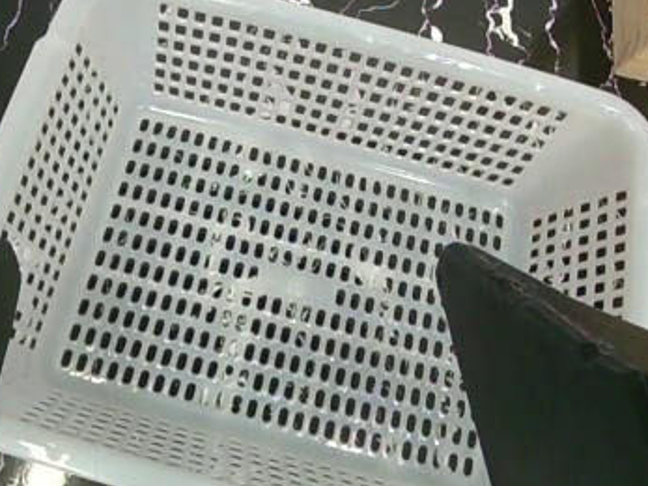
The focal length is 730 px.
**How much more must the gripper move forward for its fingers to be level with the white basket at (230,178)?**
~0.225 m

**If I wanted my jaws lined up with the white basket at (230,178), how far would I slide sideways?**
left by 0.008 m

